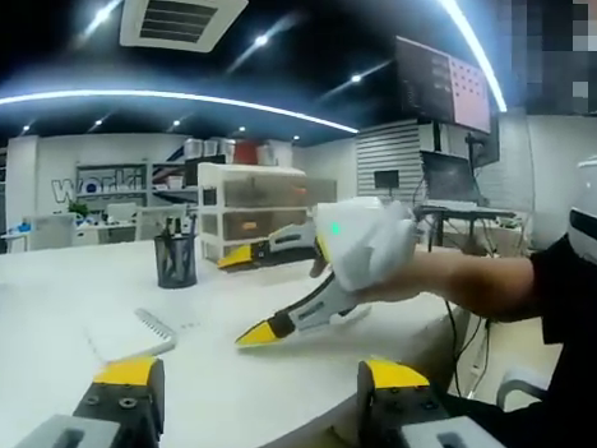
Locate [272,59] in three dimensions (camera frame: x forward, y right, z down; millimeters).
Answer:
(2936, -263, -2078)

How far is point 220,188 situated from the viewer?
533 mm

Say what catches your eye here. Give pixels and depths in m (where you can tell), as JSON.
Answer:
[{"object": "desk", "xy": [1, 383]}, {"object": "notepad", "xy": [132, 329], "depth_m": 0.255}, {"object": "pen cup", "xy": [176, 258], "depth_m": 0.458}]

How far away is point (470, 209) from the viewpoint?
865mm

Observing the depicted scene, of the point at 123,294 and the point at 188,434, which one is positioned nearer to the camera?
the point at 188,434

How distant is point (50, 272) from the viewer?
466 mm

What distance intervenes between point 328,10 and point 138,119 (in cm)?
389.4

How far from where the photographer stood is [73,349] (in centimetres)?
19.6

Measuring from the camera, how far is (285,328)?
0.801ft

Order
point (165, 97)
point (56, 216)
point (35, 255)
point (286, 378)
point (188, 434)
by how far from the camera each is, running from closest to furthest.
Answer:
1. point (188, 434)
2. point (286, 378)
3. point (35, 255)
4. point (56, 216)
5. point (165, 97)

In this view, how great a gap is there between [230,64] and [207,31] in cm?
117.0

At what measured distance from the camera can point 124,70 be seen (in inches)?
97.29

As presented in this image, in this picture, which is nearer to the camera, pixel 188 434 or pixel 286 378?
pixel 188 434

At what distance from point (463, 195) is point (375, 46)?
8.265ft

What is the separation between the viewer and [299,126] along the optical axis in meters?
5.670

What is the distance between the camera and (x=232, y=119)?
16.217 feet

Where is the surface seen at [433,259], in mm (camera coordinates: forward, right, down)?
(265, 147, 37)

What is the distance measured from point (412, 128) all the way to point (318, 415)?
5.484 m
